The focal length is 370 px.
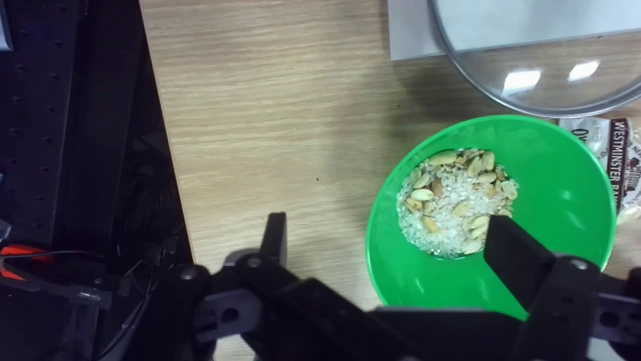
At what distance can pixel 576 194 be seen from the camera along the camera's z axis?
0.247m

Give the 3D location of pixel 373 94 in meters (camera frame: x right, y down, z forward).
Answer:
(0.041, -0.067, 0.281)

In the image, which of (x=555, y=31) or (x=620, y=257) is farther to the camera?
(x=620, y=257)

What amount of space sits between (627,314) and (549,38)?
17.9cm

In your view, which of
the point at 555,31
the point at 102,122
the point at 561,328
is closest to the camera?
the point at 561,328

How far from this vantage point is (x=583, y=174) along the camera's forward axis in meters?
0.234

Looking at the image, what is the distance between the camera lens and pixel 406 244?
303mm

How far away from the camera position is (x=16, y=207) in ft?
0.999

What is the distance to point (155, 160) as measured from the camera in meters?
0.332

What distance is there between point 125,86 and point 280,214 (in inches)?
8.74

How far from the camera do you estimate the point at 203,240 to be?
0.303 m

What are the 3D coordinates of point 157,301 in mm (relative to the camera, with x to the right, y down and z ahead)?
(-42, 31, 95)

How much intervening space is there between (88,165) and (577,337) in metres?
0.343

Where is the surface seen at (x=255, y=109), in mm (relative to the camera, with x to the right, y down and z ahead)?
(-50, -56, 280)

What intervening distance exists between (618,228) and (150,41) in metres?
0.404

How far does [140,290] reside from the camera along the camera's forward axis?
0.382 m

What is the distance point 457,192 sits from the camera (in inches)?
11.39

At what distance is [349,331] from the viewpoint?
0.079 metres

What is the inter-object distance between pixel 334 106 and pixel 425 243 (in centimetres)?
13.6

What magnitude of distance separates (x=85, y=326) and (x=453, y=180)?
363mm

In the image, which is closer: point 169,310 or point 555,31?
point 169,310

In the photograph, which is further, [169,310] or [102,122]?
[102,122]

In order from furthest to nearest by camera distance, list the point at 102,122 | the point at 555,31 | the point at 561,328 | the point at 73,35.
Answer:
the point at 102,122, the point at 73,35, the point at 555,31, the point at 561,328
